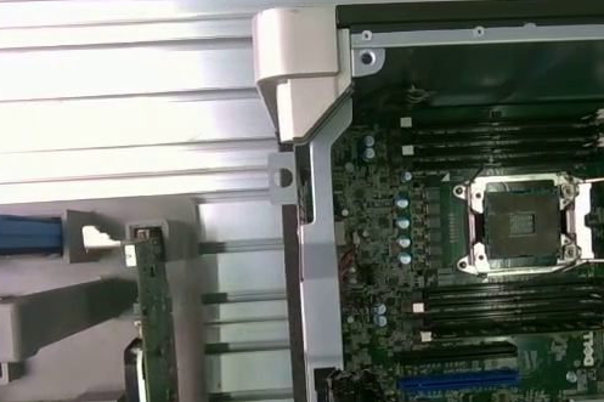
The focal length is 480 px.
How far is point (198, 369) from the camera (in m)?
0.373
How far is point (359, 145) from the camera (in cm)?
35.7
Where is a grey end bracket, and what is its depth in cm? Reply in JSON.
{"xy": [7, 329], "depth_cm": 22.9}
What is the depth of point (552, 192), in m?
0.360
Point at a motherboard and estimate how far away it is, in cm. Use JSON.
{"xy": [518, 249], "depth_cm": 36.2}
